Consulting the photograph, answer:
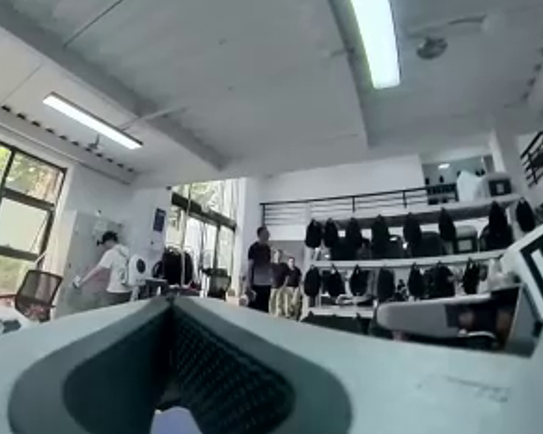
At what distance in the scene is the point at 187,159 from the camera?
4.253m

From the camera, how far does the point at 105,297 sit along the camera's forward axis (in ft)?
12.482

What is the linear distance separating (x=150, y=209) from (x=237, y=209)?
1896 millimetres

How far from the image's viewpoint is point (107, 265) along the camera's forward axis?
358.1 centimetres

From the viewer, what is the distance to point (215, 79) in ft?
7.685

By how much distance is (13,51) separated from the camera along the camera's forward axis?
1554 mm

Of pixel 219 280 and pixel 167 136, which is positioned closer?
pixel 167 136

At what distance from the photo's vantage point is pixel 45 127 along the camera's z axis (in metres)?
2.990

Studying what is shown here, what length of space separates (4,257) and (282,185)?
237.70 inches

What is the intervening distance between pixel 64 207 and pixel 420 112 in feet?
16.378

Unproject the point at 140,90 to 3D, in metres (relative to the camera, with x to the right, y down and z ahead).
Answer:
(-1.255, -1.262, 2.403)

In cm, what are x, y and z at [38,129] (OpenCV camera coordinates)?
(-325.1, -116.8, 294.7)

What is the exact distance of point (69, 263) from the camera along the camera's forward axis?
3.281 m

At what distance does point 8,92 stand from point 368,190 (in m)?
8.485

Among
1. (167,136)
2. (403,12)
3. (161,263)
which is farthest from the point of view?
(161,263)

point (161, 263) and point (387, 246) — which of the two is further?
point (161, 263)

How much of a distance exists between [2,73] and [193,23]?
7.389 feet

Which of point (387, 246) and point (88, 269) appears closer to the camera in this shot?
point (387, 246)

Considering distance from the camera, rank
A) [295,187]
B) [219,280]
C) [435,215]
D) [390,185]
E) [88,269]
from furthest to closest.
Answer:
[390,185]
[295,187]
[219,280]
[88,269]
[435,215]

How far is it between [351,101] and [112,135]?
2.394 metres

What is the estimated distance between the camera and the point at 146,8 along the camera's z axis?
4.863 ft

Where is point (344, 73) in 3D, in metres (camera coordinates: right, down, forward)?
(0.624, -1.089, 2.112)

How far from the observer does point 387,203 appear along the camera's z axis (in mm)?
8681
